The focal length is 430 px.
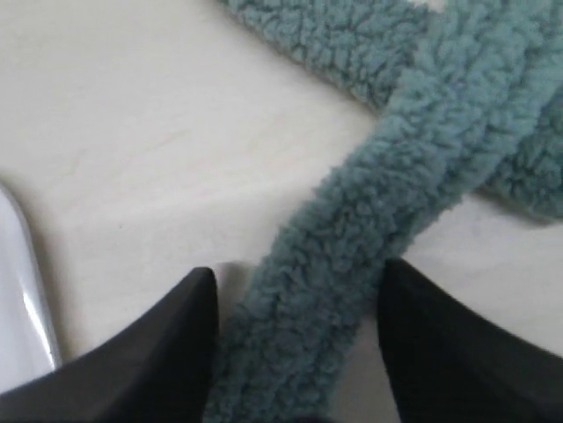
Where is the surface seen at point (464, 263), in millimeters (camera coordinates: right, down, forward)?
(51, 20, 123)

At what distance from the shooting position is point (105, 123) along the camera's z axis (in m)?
0.140

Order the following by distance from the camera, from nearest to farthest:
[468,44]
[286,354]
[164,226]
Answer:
[468,44] → [286,354] → [164,226]

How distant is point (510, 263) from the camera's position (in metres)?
0.121

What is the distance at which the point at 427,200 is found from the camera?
3.96 inches

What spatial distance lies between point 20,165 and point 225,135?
68 millimetres

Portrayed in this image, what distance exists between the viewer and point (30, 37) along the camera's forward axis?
0.477 feet

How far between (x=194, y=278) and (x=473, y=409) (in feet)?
0.215

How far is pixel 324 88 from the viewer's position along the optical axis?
13.2 centimetres

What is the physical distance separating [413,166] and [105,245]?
0.096 m

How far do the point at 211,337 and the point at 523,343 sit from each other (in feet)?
0.226

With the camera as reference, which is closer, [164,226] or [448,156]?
[448,156]

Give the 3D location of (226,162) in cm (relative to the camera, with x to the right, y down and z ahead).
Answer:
(-1.7, -1.0, 13.4)

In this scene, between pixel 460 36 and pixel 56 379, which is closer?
pixel 56 379

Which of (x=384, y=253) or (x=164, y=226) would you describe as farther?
(x=164, y=226)

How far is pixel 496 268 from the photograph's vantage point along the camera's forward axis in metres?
0.121

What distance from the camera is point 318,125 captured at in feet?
0.430

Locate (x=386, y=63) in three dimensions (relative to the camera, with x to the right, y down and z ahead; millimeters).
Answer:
(26, -32, 107)

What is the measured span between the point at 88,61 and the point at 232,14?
0.169 ft

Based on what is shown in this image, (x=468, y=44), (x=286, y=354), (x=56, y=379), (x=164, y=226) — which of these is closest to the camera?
(x=56, y=379)

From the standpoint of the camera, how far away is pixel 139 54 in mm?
140

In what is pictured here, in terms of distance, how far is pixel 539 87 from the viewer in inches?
3.70

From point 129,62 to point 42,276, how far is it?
0.073m
